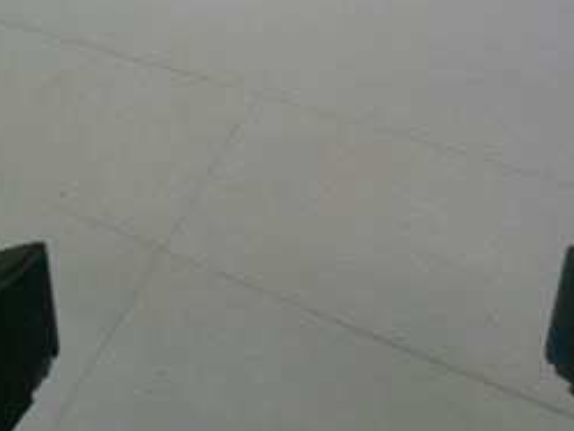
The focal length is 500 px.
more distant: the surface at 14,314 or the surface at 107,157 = the surface at 107,157
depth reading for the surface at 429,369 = 181 mm
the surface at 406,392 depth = 176 mm
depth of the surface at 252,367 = 181 mm
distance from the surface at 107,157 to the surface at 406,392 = 163 mm
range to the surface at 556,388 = 178 mm
